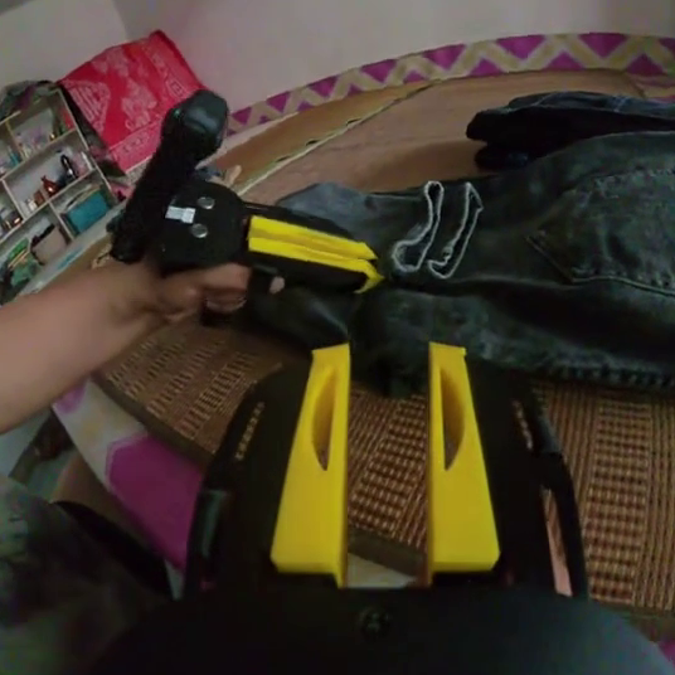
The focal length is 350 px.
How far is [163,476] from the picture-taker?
31.6 cm

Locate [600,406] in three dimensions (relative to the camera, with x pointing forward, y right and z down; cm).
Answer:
(19.6, 17.6, 4.6)

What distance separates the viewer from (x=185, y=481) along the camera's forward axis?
30.1 cm

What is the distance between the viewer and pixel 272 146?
1335mm

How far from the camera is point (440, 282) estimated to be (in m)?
0.306

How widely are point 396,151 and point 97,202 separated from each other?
2866 millimetres

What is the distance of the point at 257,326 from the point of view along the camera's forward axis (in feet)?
1.379

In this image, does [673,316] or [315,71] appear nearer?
[673,316]

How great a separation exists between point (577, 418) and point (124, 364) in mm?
553

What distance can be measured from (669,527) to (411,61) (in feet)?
7.666

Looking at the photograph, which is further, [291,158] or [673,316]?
[291,158]

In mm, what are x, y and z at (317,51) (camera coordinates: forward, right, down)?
(1925, -199, -1874)

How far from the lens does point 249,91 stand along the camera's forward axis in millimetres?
2373

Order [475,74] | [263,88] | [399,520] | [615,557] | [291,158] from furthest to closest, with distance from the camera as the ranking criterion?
[263,88] → [475,74] → [291,158] → [399,520] → [615,557]

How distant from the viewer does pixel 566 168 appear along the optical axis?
1.078ft

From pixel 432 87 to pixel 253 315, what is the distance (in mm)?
1639

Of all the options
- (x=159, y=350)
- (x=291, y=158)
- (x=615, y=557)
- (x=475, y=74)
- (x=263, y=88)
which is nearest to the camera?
(x=615, y=557)

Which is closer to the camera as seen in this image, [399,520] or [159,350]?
[399,520]

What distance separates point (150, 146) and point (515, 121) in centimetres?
289.5

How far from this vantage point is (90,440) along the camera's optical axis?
0.406 metres

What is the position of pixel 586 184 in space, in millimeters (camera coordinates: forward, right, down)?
(295, 255, -166)

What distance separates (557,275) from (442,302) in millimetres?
98

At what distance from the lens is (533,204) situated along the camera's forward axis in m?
0.342
